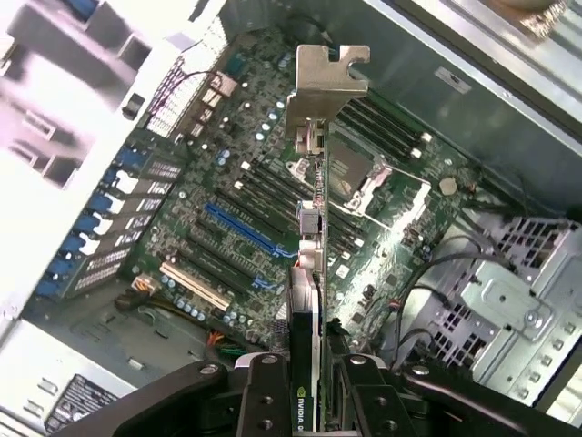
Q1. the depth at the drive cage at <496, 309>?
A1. 333 millimetres

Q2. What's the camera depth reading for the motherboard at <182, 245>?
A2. 402 millimetres

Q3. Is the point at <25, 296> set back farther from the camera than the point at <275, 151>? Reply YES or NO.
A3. NO

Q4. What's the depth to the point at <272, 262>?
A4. 405 millimetres

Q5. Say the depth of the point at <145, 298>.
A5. 357 millimetres

